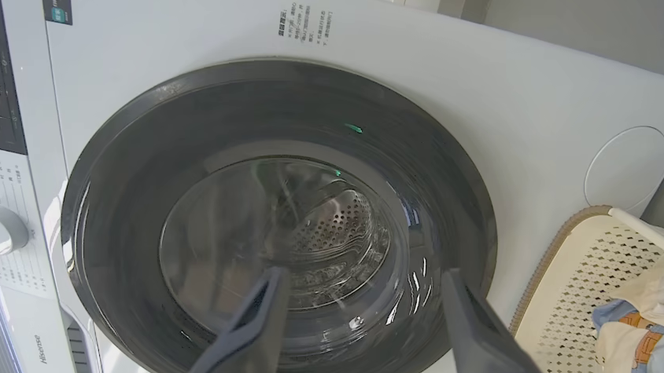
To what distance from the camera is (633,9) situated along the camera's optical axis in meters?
0.56

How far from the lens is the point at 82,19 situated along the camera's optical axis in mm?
340

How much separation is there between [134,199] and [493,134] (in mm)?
369

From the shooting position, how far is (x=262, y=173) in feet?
1.43

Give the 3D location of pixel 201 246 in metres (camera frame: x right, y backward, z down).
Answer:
(-0.153, -0.467, 0.072)

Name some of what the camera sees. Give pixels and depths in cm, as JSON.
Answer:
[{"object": "door", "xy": [110, 192], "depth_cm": 38.6}, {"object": "round knob", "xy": [4, 228], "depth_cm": 40.4}]

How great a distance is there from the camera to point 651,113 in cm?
39.9

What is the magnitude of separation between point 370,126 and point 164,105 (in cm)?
17.4

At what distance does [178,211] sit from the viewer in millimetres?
431

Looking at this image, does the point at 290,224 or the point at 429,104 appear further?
the point at 290,224

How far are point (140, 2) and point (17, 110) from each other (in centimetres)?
15.5

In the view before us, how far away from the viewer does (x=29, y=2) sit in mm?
335

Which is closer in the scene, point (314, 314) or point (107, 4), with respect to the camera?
point (107, 4)

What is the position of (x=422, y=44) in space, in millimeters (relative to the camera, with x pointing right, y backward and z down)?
(83, -359, -127)

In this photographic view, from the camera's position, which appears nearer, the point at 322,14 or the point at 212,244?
the point at 322,14

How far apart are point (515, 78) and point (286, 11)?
0.727ft

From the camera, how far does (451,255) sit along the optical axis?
41.0 cm

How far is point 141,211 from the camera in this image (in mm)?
412
